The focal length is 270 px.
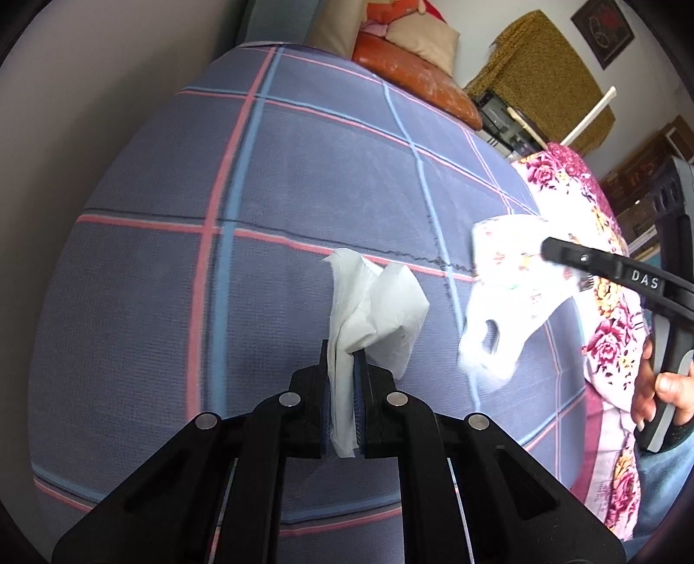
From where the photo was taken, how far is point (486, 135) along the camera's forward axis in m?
1.169

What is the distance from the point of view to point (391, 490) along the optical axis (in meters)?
0.115

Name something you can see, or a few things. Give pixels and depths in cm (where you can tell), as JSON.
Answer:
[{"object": "crumpled white tissue", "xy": [373, 313], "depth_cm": 10.3}, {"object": "checked bedsheet", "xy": [304, 174], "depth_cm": 17.9}, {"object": "floral blanket", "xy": [607, 339]}]

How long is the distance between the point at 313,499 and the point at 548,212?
2.765 feet

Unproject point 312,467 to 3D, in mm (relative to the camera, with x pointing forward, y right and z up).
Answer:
(107, -13, -91)

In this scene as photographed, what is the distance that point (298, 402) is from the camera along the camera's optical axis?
75 mm

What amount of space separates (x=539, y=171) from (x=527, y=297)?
741 millimetres

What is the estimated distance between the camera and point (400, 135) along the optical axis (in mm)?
262

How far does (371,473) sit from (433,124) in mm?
414

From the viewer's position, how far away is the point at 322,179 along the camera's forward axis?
184mm

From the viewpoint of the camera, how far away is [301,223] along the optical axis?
0.529 ft

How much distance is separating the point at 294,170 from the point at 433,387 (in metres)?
0.174

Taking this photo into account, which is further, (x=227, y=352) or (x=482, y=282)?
(x=482, y=282)

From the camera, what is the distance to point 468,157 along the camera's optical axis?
32.7 centimetres

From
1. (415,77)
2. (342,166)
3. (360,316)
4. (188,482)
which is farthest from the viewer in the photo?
(415,77)

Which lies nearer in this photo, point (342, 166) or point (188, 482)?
point (188, 482)

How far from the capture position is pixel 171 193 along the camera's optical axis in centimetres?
13.3

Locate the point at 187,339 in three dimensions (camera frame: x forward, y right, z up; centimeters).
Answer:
(10.9, -7.1, -2.7)
